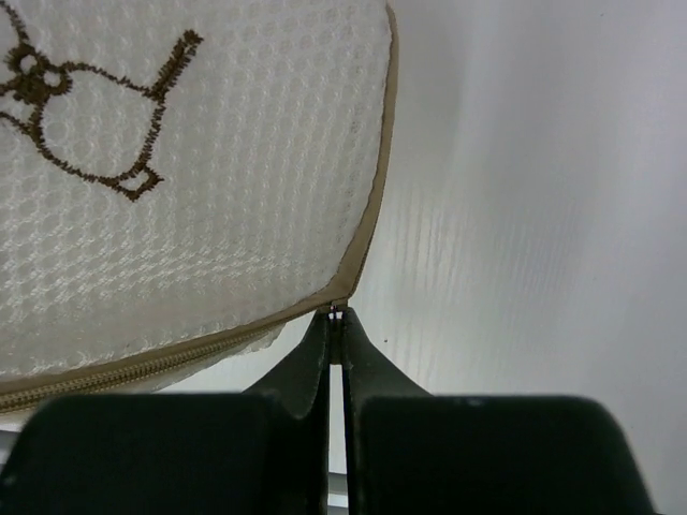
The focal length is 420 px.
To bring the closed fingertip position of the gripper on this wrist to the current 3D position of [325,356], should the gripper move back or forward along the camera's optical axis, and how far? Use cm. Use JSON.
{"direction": "back", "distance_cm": 4.8}

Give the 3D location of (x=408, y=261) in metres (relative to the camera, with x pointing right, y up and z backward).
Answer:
(0.037, -0.001, -0.234)

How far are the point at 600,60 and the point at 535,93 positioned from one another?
35 mm

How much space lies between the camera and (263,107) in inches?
5.20

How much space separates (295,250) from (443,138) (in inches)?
4.92

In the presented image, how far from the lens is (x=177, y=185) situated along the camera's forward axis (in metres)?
0.126

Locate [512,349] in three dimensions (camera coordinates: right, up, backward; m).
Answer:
(0.099, -0.052, -0.241)

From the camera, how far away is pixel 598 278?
0.757 ft

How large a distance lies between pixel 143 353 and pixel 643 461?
0.289m

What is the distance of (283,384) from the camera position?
0.083 m

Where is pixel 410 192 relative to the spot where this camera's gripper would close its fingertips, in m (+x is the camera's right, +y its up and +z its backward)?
(0.039, 0.056, -0.078)

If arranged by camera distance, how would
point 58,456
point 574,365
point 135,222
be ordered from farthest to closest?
point 574,365
point 135,222
point 58,456

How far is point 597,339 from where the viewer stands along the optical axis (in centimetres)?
23.8

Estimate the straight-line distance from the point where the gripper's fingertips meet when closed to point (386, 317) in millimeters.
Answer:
97

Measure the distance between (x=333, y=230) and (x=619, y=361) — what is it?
20.4 cm

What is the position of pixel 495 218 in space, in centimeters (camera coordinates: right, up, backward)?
(8.3, 2.2, -22.7)

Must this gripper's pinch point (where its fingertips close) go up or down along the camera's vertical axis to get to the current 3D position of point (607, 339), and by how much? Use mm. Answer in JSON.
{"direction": "down", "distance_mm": 26}

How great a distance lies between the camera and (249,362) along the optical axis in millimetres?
247

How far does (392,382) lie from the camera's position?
84 mm

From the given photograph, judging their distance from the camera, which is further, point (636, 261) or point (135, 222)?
point (636, 261)

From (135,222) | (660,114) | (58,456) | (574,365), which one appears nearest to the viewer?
(58,456)

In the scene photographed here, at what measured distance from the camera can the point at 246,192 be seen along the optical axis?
0.430 feet

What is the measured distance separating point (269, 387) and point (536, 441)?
0.187 ft

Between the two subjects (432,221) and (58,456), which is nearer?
(58,456)

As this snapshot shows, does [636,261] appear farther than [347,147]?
Yes

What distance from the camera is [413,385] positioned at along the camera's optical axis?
0.084 metres
